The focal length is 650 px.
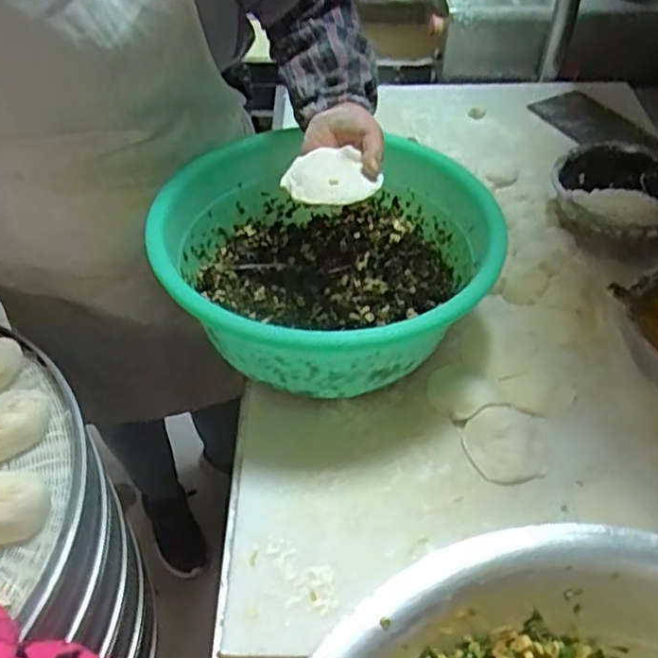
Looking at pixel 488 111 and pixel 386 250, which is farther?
pixel 488 111

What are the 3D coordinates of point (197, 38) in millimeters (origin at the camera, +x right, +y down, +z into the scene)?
(-140, -310, 701)

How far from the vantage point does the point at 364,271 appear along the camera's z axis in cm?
82.2

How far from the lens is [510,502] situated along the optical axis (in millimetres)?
626

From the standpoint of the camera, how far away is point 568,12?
109.3 centimetres

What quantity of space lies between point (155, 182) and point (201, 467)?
34.73 inches

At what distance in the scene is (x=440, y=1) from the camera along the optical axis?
1244 millimetres

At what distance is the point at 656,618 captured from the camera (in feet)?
1.551

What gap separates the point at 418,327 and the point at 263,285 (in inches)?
10.81

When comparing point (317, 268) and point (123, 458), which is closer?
point (317, 268)

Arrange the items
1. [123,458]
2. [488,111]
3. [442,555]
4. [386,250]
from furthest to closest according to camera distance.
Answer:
[123,458], [488,111], [386,250], [442,555]

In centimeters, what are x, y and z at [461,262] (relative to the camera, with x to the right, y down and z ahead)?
(15.4, -7.7, 75.6)

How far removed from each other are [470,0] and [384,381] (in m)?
0.824

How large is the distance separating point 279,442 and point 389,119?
1.983 ft

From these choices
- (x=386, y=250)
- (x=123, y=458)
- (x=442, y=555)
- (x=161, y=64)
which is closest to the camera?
(x=442, y=555)

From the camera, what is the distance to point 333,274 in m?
0.833

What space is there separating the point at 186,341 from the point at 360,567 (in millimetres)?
484

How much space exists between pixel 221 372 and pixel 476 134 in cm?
55.3

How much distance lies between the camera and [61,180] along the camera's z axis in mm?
704

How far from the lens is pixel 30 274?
2.678ft

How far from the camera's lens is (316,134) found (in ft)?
2.239

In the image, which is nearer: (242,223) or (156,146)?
(156,146)

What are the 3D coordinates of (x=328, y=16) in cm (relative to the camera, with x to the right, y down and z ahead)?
(0.0, -34.6, 72.6)
